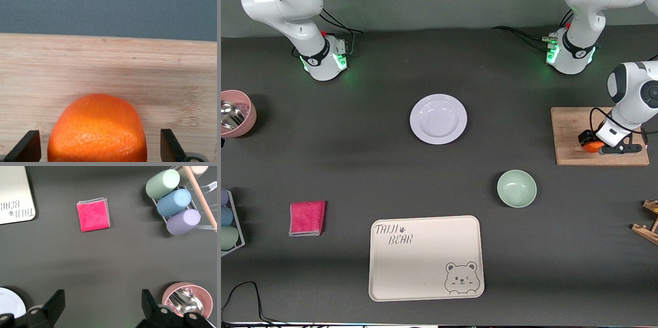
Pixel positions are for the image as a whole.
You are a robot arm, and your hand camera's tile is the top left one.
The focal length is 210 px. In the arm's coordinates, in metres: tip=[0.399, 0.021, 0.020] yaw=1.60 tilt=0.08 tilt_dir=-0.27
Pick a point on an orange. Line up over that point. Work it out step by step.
Orange: pixel (96, 137)
Spot straight below the gripper: (101, 143)
Gap right in the image ≈ 0.002 m
Gap up in the image ≈ 0.027 m
Image right, in the arm's axes = (cos(yaw), sin(yaw)) = (cos(1.60), sin(1.60)) = (-0.029, 1.000)
Image up, in the arm's axes = (-sin(yaw), cos(yaw)) = (-1.000, -0.029)
Move = gap right × image right + gap up × image up = 0.002 × (-0.029, 1.000) + 0.027 × (-1.000, -0.029) = (-0.027, 0.001) m
New position = tip + move = (0.399, 0.021) + (-0.027, 0.001) = (0.372, 0.022) m
Length of the move = √((-0.027)² + 0.001²) = 0.027 m
Lined up to begin with (within 0.02 m)? 0.027 ≥ 0.02, so no
